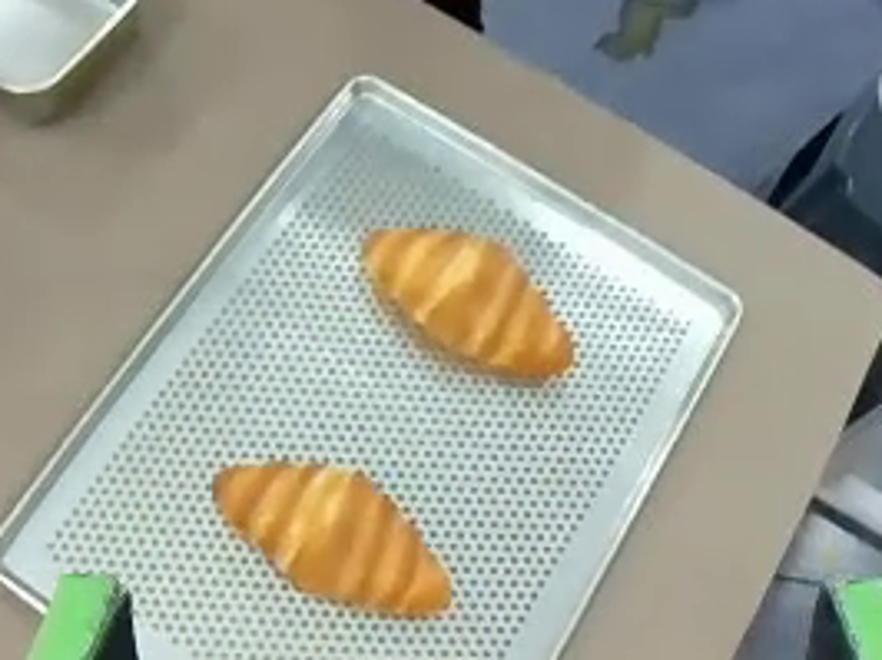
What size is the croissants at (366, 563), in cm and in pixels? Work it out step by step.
Physical size ≈ 13.2 cm
Opposite edges: (253, 464), (430, 619)
Size in the image = √((430 - 253)² + (619 - 464)²) = 235 px
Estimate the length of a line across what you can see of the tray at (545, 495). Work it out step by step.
Physical size ≈ 30.9 cm
Opposite edges: (159, 322), (596, 587)
Size in the image = √((596 - 159)² + (587 - 322)²) = 511 px
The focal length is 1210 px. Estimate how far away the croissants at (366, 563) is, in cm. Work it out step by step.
Depth = focal length × physical size / size in the image = 1210 × 13.2 / 235 = 68.0 cm
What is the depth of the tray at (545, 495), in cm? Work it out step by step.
Depth = focal length × physical size / size in the image = 1210 × 30.9 / 511 = 73.2 cm
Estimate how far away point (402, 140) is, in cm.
80.5
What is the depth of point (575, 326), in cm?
76.6
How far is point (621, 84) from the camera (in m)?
1.954
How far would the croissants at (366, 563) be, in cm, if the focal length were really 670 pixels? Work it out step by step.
Depth = focal length × physical size / size in the image = 670 × 13.2 / 235 = 37.6 cm
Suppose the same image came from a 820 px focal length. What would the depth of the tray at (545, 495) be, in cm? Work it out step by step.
Depth = focal length × physical size / size in the image = 820 × 30.9 / 511 = 49.6 cm
